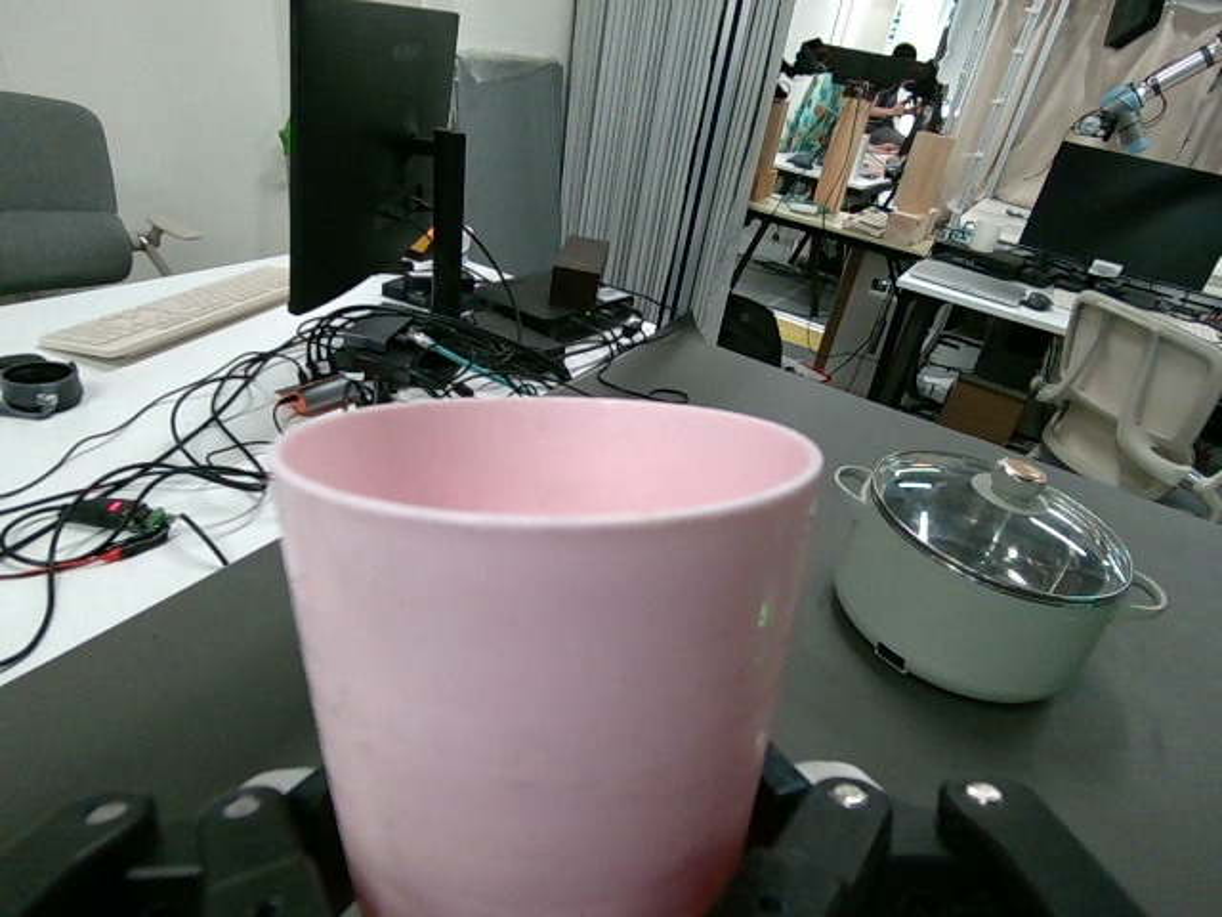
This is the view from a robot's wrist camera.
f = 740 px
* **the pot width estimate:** 258 mm.
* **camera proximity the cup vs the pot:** The cup.
